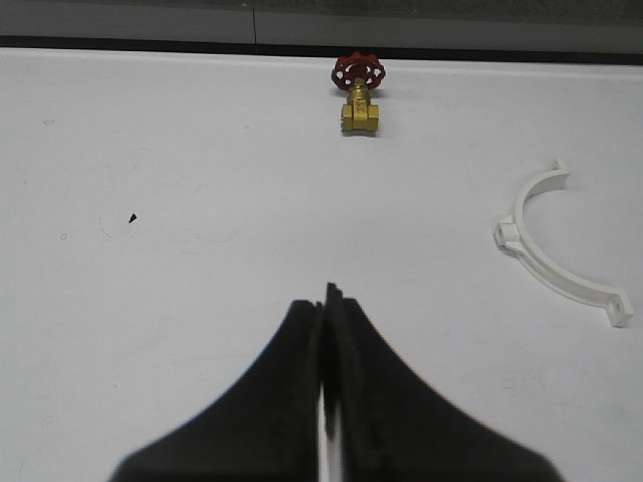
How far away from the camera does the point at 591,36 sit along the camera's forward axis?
1.770 ft

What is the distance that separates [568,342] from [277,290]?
207 mm

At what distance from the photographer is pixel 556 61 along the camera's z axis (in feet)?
1.85

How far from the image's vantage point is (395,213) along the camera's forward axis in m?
0.41

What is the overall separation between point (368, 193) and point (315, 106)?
0.393 feet

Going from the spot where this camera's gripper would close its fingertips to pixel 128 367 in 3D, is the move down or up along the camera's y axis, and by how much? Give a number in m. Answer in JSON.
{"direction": "down", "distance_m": 0.061}

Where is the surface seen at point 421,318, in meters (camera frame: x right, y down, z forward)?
(0.071, 0.070, 0.354)

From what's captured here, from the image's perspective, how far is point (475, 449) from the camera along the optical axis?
5.5 cm

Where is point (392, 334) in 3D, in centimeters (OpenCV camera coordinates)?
(4.9, 7.9, 34.5)

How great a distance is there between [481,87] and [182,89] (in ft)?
1.01

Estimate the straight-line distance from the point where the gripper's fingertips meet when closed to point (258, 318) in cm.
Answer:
23.8

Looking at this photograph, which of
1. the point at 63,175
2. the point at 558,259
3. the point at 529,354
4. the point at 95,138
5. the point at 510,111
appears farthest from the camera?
the point at 510,111

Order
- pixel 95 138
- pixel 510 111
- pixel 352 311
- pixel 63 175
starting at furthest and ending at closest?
1. pixel 510 111
2. pixel 95 138
3. pixel 63 175
4. pixel 352 311

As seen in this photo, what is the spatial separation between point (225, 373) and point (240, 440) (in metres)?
0.28

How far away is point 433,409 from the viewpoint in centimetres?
6.7

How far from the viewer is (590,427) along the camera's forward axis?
31.3cm

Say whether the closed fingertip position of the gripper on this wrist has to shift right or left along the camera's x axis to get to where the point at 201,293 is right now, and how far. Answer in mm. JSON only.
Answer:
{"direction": "left", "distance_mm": 87}

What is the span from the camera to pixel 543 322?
357 mm

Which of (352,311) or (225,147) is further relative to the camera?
(225,147)

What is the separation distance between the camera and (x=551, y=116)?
0.50 m

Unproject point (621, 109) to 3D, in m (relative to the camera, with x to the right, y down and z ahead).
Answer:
(0.306, -0.114, 0.512)

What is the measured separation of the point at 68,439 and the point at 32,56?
0.40 m

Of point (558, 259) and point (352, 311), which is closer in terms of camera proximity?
point (352, 311)

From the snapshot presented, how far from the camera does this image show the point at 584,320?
0.36 m

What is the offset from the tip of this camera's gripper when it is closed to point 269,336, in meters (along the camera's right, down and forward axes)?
(-0.036, 0.047, 0.224)

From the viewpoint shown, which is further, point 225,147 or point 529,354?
point 225,147

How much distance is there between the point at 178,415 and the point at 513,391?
0.701ft
